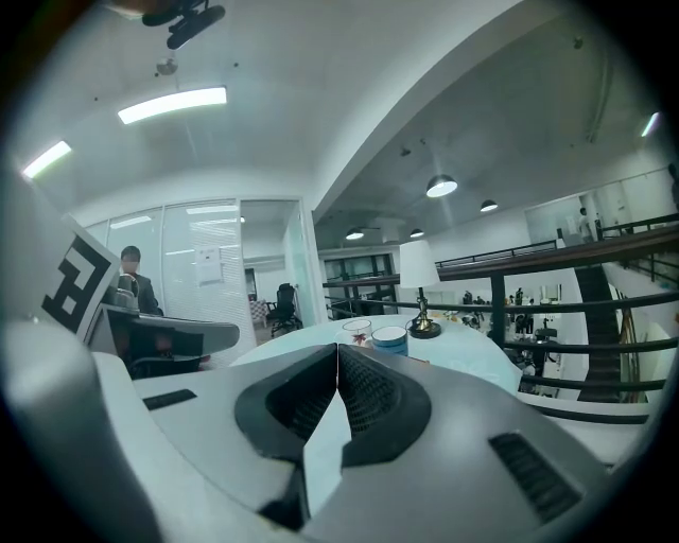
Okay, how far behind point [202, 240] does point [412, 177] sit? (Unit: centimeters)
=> Around 161 centimeters
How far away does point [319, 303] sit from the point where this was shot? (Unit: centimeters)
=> Around 221 centimeters
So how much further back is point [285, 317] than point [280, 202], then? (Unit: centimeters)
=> Around 143 centimeters
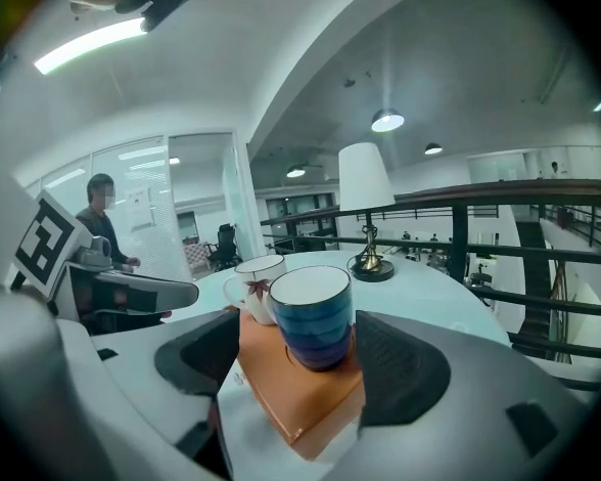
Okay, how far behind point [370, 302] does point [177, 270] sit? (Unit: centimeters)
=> Around 120 centimeters
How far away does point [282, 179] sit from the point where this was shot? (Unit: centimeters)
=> Around 467 centimeters
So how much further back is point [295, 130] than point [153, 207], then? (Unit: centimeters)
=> Around 188 centimeters
